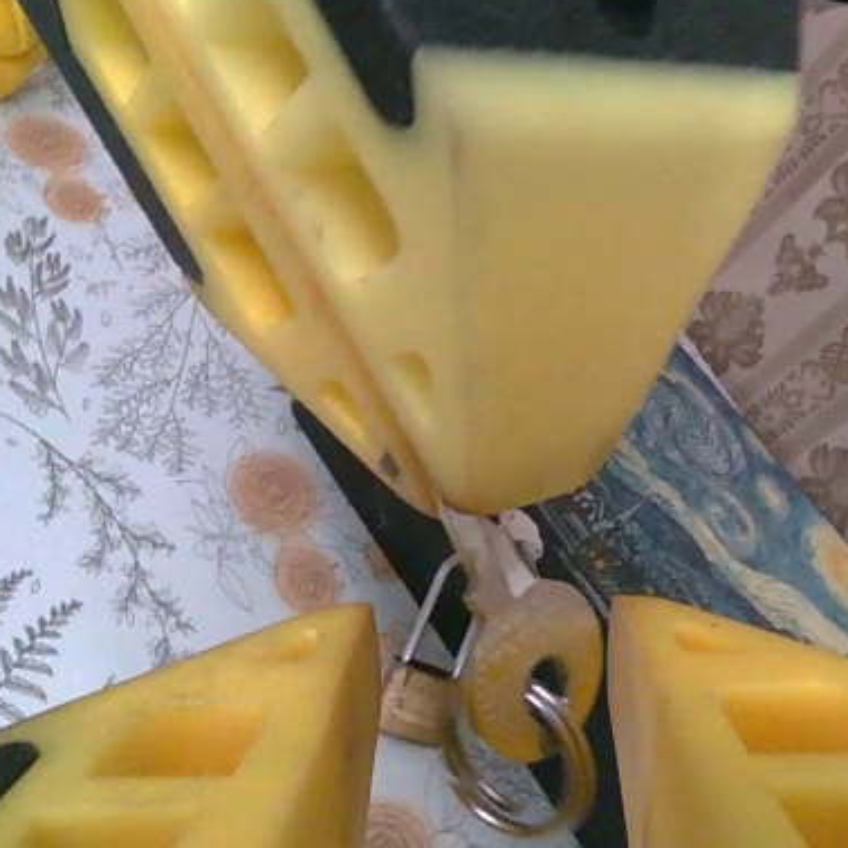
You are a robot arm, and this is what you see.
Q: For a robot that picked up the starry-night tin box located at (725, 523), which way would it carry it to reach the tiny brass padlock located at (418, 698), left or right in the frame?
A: left
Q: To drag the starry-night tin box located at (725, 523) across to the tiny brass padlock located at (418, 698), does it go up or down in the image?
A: down
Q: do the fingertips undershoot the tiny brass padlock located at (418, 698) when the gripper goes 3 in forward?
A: yes
